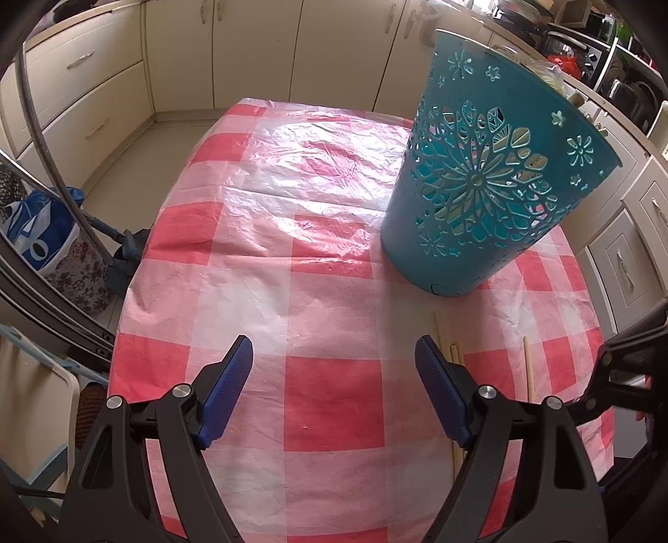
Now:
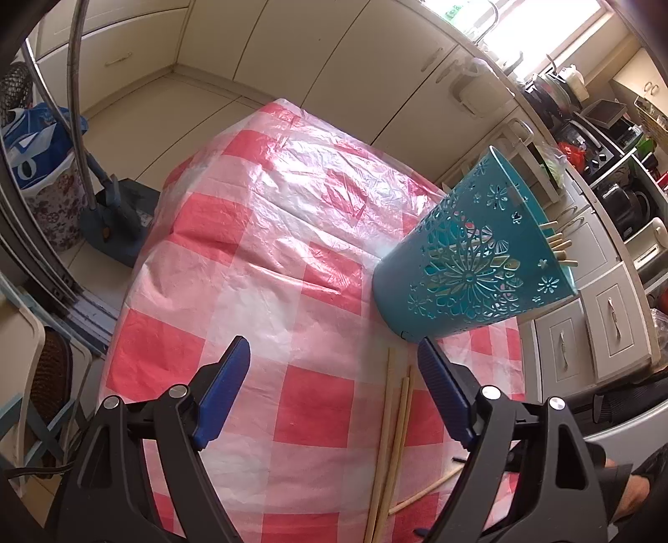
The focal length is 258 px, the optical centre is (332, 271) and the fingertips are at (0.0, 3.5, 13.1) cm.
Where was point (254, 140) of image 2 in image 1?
[219, 141]
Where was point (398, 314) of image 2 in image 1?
[417, 265]
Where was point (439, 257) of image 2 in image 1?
[432, 172]
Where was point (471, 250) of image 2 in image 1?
[463, 143]
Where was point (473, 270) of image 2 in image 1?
[475, 167]
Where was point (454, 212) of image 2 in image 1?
[427, 112]
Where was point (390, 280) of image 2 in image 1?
[397, 228]
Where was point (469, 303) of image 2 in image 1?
[492, 217]
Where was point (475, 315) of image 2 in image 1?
[507, 232]
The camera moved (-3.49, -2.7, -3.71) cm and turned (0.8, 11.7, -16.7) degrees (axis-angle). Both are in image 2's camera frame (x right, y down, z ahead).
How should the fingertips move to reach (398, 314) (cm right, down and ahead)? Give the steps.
In image 1: (417, 265)
Lens distortion: small
Without the rotation = (417, 265) rotated by (-0.8, -11.7, 16.7) degrees = (360, 285)
Disparity in x = 360 - 398 = -38 px
Pixels from centre = 360 - 332 = 28 px
Depth = (focal length · move right - pixels from centre · move ahead) / disparity = (258 · (-3.49) - 28 · (-3.71)) / (-38) = (-900.42 - (-103.88)) / (-38) = -796.54 / (-38) = 21.0 cm
Right of the camera ≈ 5.5 cm
Down from the camera ≈ 3.6 cm
From the fingertips = (right, down, depth) - fingertips = (5.5, 3.6, 21.0) - (0.0, 3.5, 13.1) = (5.5, 0.1, 7.9) cm
Between the fingers? no
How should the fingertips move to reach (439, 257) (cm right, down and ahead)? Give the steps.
In image 1: (432, 172)
Lens distortion: too large to triangulate
Estimated depth ≈ 16.9 cm
Right of the camera ≈ 7.5 cm
Down from the camera ≈ -1.0 cm
From the fingertips = (right, down, depth) - fingertips = (7.5, -1.0, 16.9) - (0.0, 3.5, 13.1) = (7.5, -4.5, 3.8) cm
Between the fingers? no
